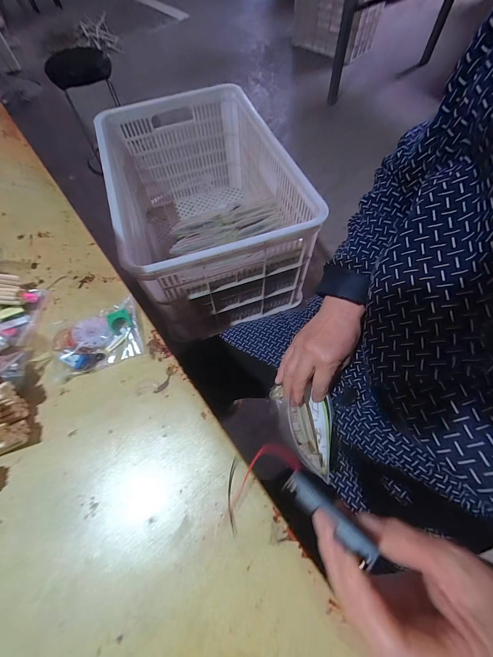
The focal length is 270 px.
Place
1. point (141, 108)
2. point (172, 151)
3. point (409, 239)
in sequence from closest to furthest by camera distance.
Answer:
point (409, 239) → point (141, 108) → point (172, 151)

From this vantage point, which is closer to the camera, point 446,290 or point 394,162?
point 446,290

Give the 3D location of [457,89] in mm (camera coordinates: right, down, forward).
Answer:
(172, -195, 216)

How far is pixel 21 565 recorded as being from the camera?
0.23m

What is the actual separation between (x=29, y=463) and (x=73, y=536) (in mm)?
82

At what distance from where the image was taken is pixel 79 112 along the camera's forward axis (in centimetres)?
146.1

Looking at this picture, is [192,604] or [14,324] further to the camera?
[14,324]

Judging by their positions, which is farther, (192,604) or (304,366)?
(304,366)

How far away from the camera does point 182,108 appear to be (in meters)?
0.77

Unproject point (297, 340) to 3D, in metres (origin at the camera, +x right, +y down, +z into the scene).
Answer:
(0.069, 0.017, 0.362)

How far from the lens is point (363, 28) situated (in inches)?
75.05

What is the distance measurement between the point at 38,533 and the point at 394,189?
1.726 feet

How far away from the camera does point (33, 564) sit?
22.7 centimetres

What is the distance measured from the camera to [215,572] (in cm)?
22.0

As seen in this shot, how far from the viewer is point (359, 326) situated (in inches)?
13.66

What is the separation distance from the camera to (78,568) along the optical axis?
22.4 cm

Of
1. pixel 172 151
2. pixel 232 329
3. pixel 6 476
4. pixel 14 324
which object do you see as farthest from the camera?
pixel 172 151

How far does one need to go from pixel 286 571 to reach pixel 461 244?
0.29 metres

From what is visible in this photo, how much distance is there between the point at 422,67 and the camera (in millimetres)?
1936

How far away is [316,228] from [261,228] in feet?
0.59

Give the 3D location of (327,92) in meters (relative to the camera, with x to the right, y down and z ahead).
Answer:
(0.607, -1.767, 1.994)

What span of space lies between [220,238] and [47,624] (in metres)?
0.66

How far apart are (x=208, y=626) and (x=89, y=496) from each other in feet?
0.47
